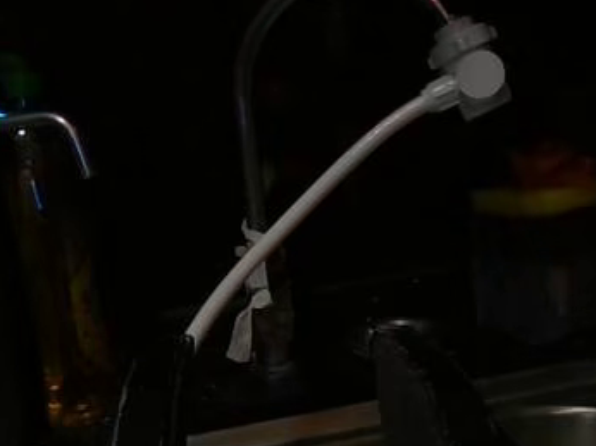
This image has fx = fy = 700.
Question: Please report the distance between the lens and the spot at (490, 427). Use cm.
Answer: It's about 8.1 cm away.

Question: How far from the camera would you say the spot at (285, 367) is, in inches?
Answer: 21.9 in from the camera.

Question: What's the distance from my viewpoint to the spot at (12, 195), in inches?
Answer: Depth: 18.5 in.

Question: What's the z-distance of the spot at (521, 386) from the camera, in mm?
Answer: 538 mm, roughly.

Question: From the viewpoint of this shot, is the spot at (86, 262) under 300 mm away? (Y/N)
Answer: N.

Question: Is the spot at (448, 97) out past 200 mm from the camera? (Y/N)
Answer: Y.

